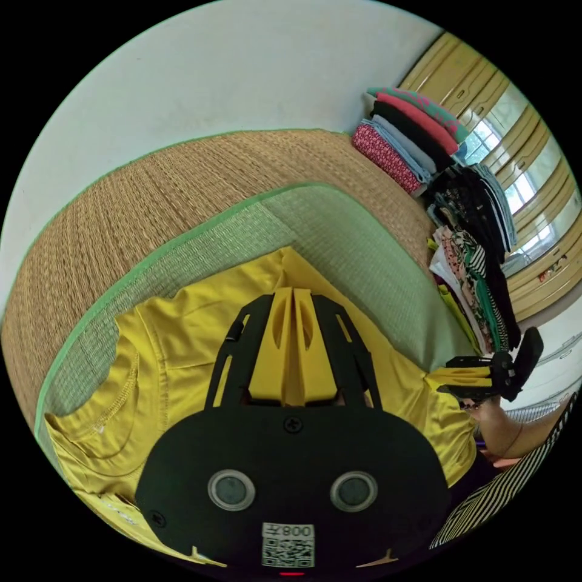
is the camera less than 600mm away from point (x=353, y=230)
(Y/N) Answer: Y
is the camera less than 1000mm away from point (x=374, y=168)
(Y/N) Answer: Y
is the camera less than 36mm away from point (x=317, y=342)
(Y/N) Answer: N
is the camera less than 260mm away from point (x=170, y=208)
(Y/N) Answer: Y
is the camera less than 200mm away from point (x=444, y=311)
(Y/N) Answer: N
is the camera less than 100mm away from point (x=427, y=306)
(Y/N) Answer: N
